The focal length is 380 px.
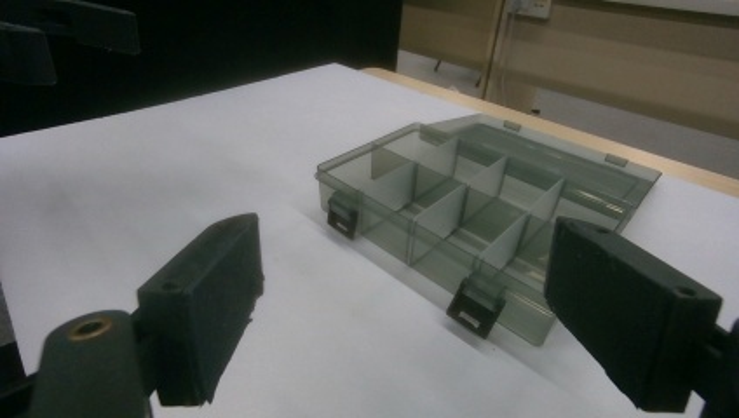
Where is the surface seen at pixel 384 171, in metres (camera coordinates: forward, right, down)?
(0.333, 0.014, -0.033)

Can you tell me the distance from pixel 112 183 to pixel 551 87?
166.5 centimetres

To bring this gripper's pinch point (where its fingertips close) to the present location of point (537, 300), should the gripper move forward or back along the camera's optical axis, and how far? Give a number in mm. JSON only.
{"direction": "forward", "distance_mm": 83}

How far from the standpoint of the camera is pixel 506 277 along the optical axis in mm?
199

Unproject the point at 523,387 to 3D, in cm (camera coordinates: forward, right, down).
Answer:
(19.8, 8.1, 9.4)

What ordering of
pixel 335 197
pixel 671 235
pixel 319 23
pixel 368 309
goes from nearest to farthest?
pixel 368 309
pixel 335 197
pixel 671 235
pixel 319 23

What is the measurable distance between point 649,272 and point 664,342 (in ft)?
0.040

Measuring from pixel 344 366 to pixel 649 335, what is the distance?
16.3 cm

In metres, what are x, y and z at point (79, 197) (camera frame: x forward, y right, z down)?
(0.328, -0.252, -0.010)

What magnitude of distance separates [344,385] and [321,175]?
15.4 centimetres

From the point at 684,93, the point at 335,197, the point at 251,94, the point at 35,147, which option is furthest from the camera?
the point at 684,93

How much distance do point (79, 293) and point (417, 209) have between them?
0.810ft

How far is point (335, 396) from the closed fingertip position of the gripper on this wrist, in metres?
0.121

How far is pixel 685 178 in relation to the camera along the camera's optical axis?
1.538 ft

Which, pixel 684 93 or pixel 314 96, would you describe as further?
pixel 684 93

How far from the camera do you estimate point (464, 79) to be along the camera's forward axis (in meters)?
2.754

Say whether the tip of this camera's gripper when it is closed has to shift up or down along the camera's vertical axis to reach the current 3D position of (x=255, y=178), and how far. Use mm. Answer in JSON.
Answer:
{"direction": "up", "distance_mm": 35}

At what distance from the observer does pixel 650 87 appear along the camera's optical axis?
124.4cm

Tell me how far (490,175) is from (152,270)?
10.27 inches

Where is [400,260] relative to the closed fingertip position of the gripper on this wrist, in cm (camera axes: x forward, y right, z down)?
(15.8, 1.4, 3.0)

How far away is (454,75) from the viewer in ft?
9.173

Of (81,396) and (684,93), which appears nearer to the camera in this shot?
(81,396)

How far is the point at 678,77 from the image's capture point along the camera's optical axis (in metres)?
1.165

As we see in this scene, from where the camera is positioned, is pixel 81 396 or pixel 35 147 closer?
pixel 81 396

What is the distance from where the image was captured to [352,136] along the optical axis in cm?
43.9

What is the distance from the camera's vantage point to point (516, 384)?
7.82 inches

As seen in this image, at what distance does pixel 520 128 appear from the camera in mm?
445
